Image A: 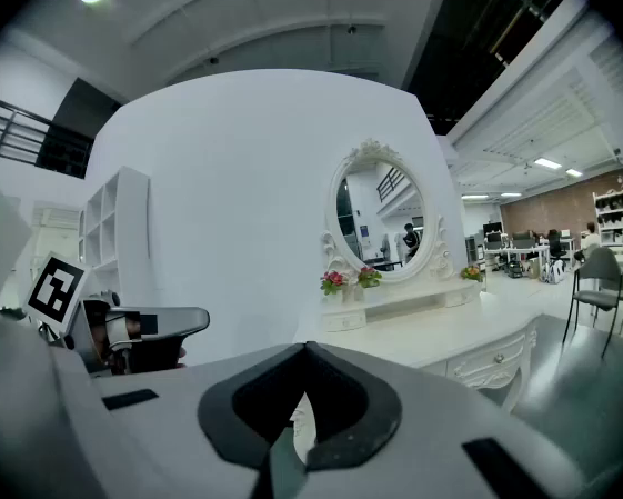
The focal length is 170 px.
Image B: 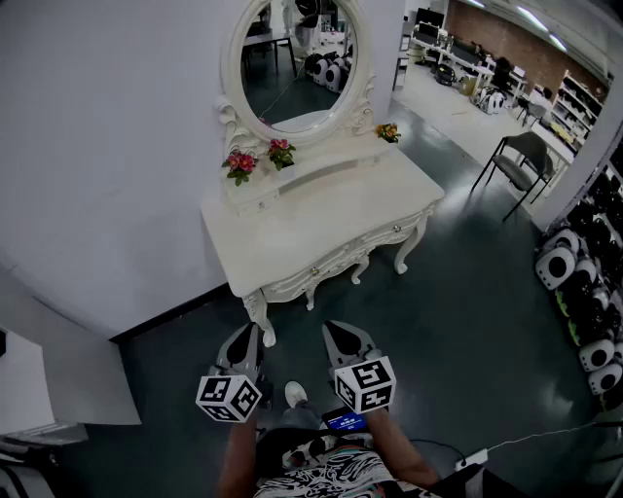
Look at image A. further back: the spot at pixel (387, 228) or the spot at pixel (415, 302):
the spot at pixel (387, 228)
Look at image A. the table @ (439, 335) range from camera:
16.3 inches
